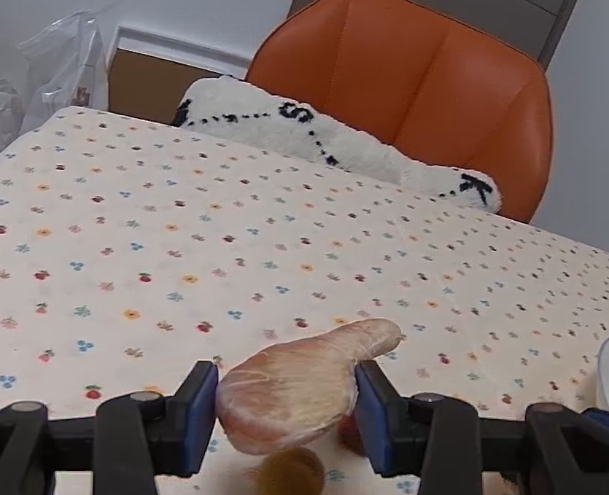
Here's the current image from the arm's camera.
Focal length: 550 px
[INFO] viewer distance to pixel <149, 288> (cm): 27.8
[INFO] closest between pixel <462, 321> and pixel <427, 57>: pixel <462, 321>
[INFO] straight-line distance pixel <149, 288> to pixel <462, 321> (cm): 20.3
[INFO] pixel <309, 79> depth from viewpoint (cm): 79.7
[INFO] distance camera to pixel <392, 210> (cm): 46.5
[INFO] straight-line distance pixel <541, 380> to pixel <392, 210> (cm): 20.1
